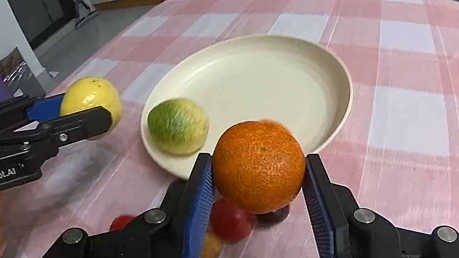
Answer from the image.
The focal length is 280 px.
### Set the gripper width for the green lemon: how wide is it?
5.4 centimetres

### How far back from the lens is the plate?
31.8 centimetres

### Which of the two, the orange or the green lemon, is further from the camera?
the green lemon

